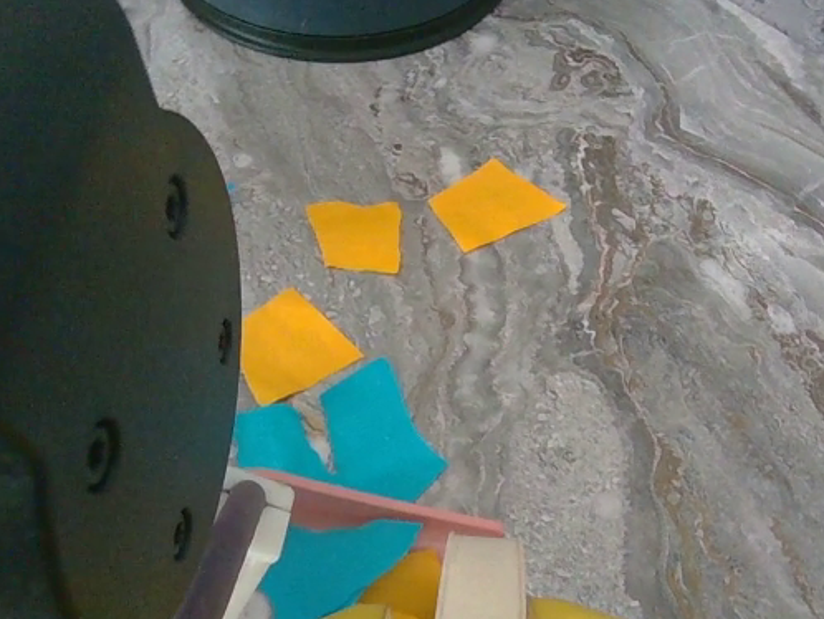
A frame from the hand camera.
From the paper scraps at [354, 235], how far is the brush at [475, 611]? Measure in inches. 10.7 in
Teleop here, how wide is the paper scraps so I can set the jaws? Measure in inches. 1.7 in
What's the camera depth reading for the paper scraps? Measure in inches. 13.0 in
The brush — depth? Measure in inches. 3.4 in
